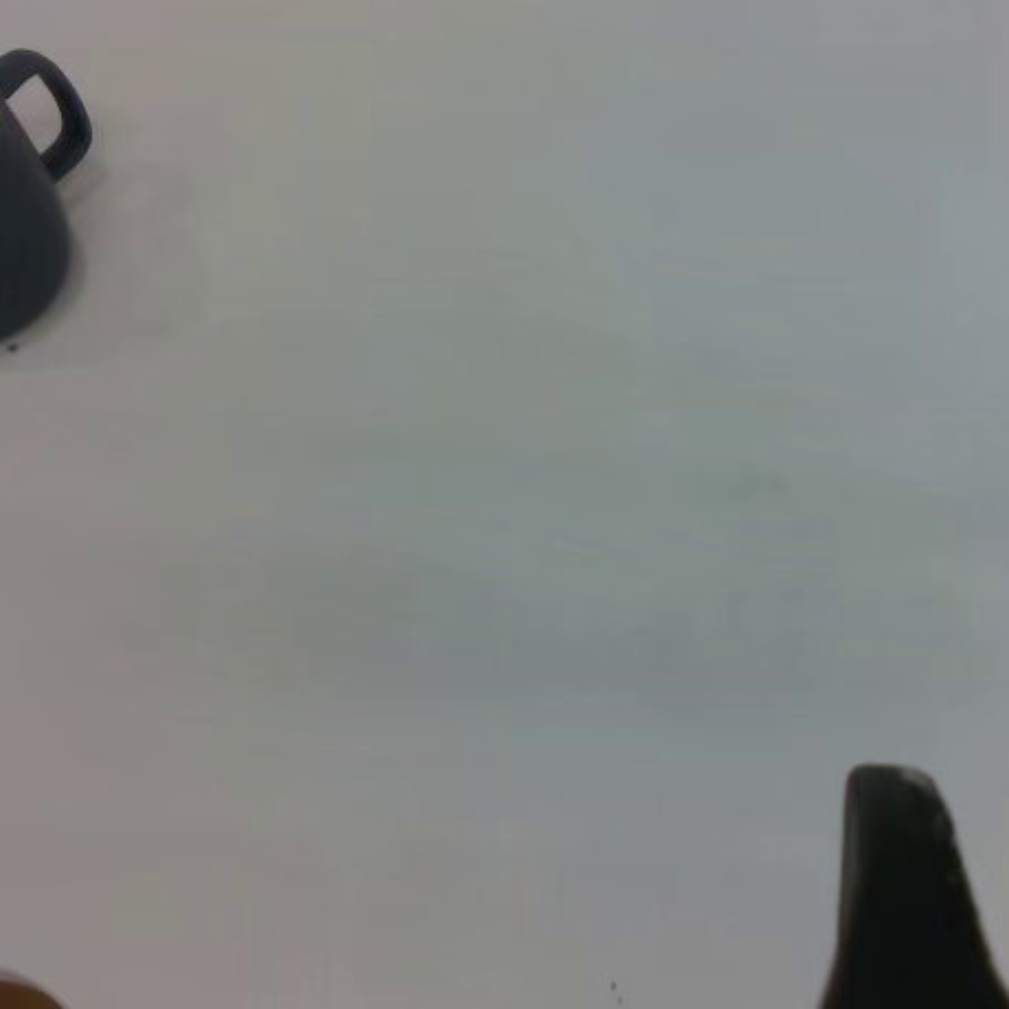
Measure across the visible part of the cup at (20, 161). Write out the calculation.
Physical span ≈ 10.9 cm
Opposite edges: (20, 51), (20, 327)
Span in the image = 327 − 51 = 276 px
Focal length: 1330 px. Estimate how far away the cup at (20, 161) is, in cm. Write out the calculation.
Depth = focal length × physical span / span in the image = 1330 × 10.9 / 276 = 52.5 cm
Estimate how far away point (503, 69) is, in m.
0.65
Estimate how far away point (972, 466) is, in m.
0.55
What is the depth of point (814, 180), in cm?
62.5
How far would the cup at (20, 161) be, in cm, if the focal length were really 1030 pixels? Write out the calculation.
Depth = focal length × physical span / span in the image = 1030 × 10.9 / 276 = 40.7 cm
